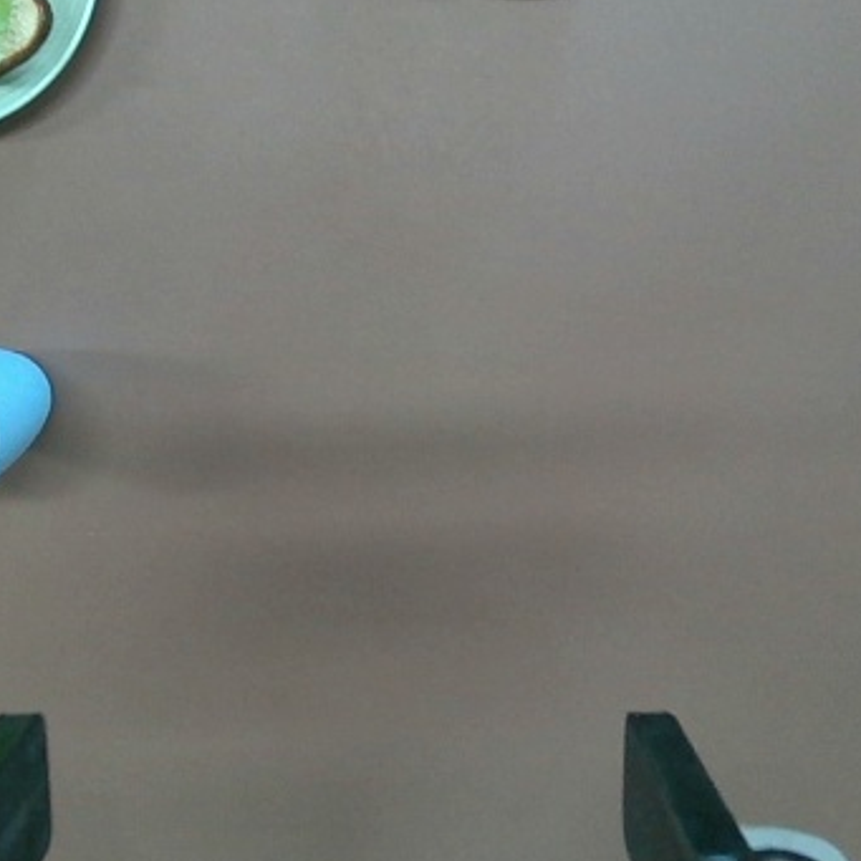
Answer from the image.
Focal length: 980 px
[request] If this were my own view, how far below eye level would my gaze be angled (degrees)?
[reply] around 77 degrees
